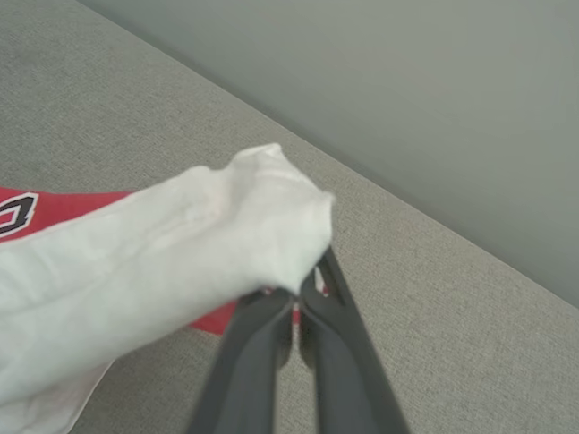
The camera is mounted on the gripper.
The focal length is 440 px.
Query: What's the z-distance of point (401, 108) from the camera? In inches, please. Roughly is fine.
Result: I'd say 20 inches.
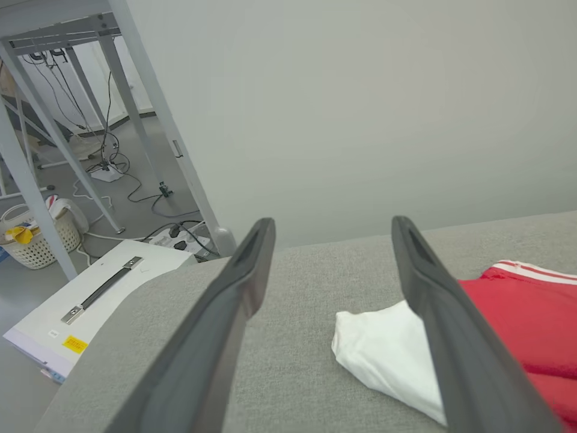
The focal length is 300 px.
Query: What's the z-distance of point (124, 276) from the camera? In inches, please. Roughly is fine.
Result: I'd say 27 inches.
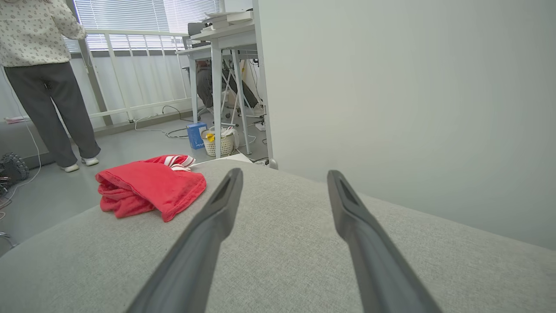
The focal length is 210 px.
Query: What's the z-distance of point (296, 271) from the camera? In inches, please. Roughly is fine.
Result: I'd say 9 inches.
